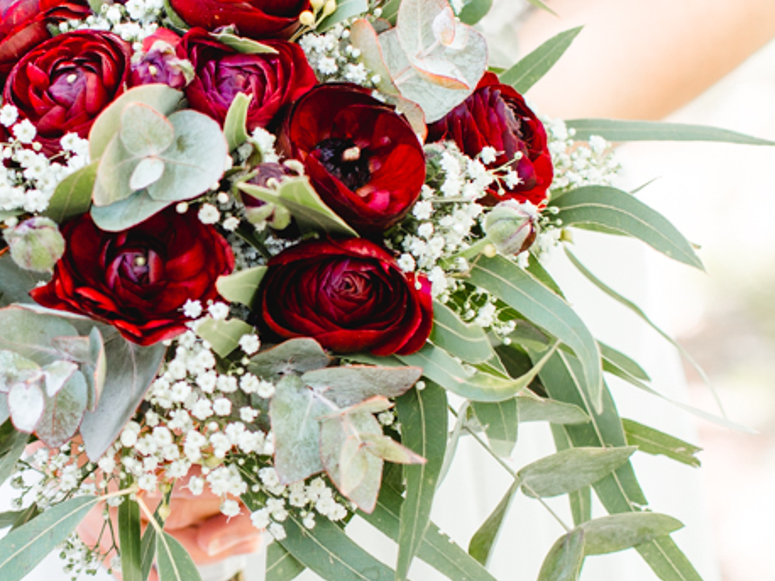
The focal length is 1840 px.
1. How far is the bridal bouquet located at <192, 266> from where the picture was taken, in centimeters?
~56.5 centimeters.
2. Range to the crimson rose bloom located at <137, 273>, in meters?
~0.559 meters.
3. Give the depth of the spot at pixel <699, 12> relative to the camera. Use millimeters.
~924 millimeters.
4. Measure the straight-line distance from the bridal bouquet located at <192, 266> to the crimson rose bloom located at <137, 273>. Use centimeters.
~1.8 centimeters.
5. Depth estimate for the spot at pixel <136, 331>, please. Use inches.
~22.0 inches.
